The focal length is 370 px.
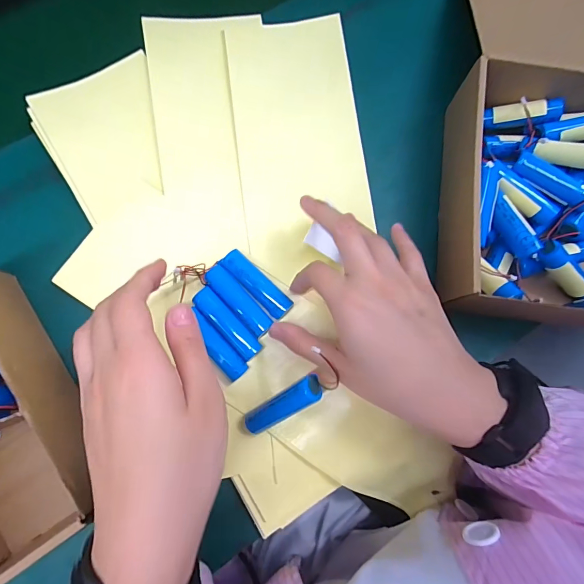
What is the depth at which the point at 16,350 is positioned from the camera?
25.1 centimetres

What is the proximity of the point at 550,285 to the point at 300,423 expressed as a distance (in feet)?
0.82

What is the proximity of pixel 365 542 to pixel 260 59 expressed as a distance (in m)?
0.43

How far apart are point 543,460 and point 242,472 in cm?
20.2

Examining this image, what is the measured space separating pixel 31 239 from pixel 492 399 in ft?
1.20

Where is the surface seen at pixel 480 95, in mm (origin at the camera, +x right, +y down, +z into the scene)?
(144, -151, 281)

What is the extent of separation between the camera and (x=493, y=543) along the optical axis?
0.20m

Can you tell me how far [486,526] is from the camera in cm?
20.9

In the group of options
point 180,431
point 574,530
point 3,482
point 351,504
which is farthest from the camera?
point 351,504

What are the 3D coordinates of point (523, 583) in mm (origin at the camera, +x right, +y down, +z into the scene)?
(112, 141, 178)

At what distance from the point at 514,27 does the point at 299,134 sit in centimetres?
44.4

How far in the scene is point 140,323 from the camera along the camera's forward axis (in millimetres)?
190

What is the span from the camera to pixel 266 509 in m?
0.28

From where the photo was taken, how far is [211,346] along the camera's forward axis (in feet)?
0.93

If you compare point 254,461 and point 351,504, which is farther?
point 351,504

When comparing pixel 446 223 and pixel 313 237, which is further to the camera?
pixel 446 223

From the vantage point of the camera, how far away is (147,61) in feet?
1.07

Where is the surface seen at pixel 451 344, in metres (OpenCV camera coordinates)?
(0.098, 0.032, 0.227)

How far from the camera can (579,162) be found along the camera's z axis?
0.30 metres

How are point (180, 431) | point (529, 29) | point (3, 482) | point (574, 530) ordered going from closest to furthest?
1. point (180, 431)
2. point (574, 530)
3. point (3, 482)
4. point (529, 29)

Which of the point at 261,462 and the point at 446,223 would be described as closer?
the point at 261,462

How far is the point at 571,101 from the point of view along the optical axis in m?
0.32

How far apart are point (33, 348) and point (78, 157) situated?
0.16 m
